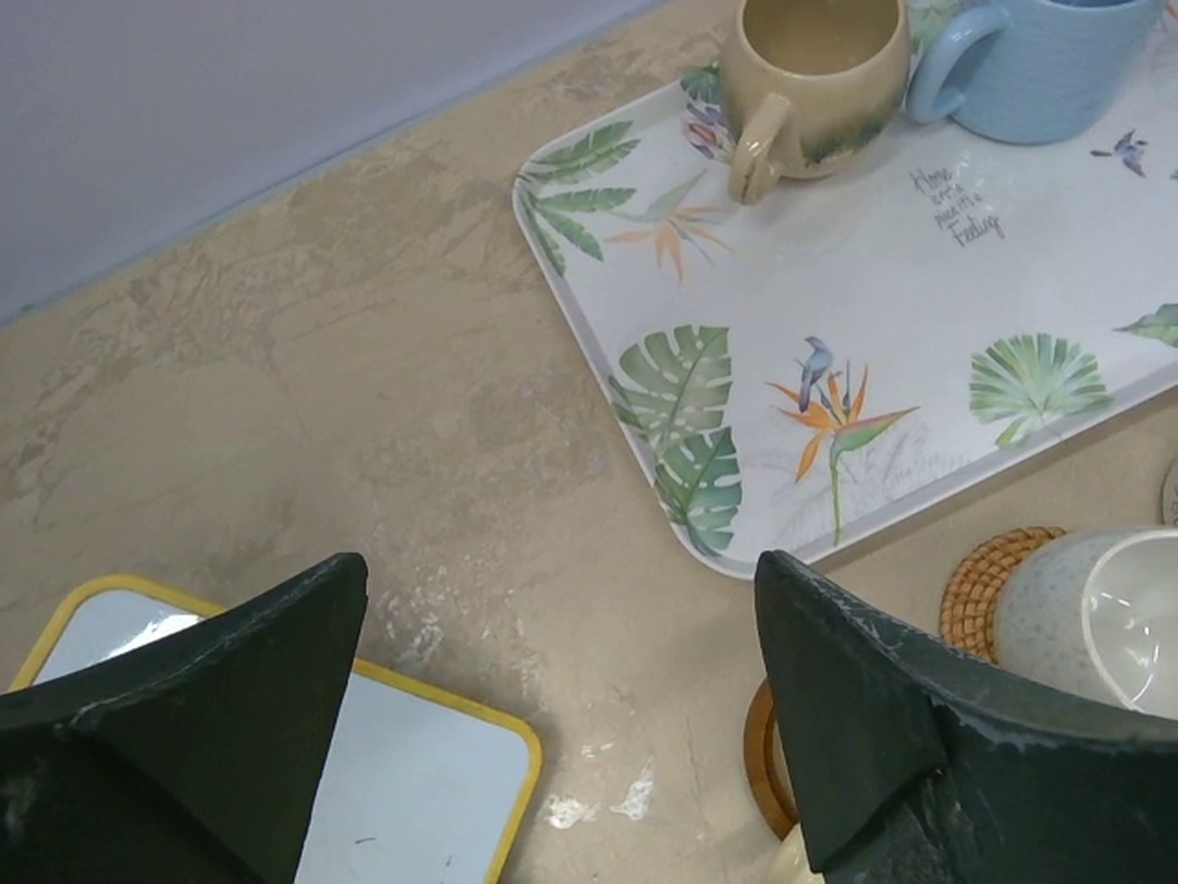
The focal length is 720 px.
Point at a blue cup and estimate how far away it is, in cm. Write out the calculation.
Pixel: (1024, 72)
Endpoints: (917, 71), (1127, 71)
Size in the image = 1127 - 917 = 210 px
Physical size: about 11.6 cm
Depth = focal length * physical size / size in the image = 720 * 11.6 / 210 = 39.8 cm
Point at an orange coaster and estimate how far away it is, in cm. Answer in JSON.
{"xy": [980, 579], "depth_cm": 35.4}
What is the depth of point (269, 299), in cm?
47.4
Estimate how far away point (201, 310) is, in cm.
48.0
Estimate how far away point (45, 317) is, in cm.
49.8
